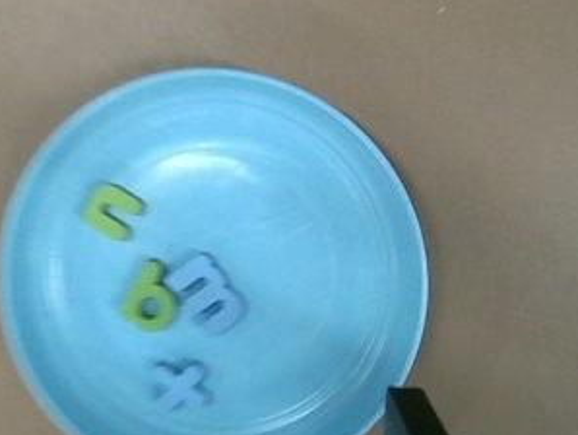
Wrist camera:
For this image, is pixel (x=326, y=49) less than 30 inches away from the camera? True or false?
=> True.
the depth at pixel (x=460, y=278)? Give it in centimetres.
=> I'd estimate 38.0 centimetres.
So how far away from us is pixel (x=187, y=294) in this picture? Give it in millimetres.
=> Somewhere near 373 millimetres.
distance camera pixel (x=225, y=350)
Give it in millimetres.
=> Approximately 379 millimetres.
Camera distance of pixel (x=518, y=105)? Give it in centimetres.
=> About 36.7 centimetres from the camera.
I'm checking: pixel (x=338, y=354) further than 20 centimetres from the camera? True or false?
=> True.
